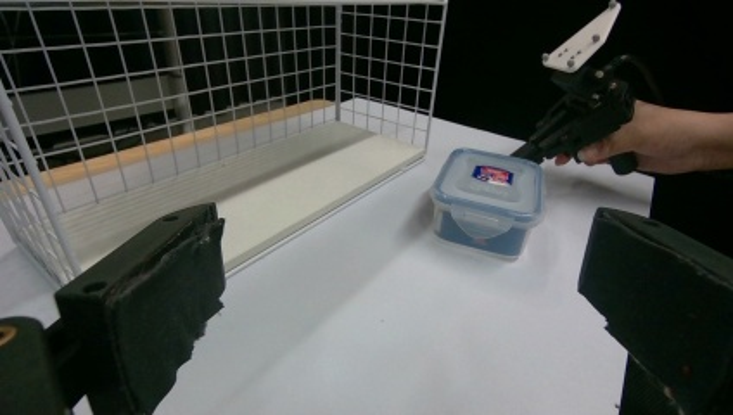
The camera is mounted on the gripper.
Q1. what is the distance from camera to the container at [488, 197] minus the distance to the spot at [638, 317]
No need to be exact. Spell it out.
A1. Two hundred fifty-one millimetres

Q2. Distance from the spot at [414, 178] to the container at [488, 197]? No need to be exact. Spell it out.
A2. One hundred thirty-eight millimetres

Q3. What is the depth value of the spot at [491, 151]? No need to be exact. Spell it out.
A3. Five hundred fifty millimetres

